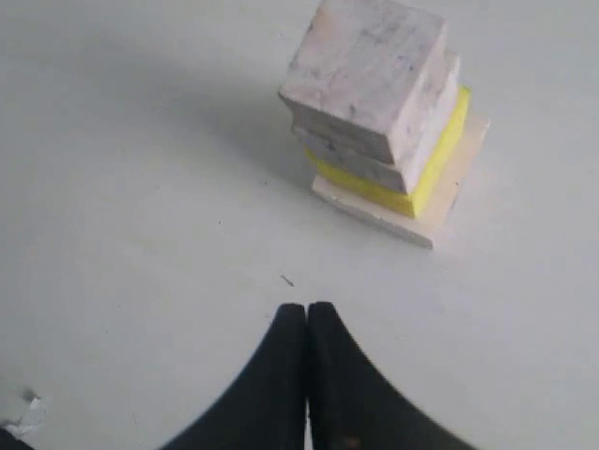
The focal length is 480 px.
Query: From the camera, how far is pixel (165, 186)?
Result: about 0.417 m
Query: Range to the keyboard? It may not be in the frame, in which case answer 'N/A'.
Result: N/A
Query: Depth estimate for the small white scrap, please. It may not be in the frame, in which case answer 'N/A'.
Result: about 0.424 m
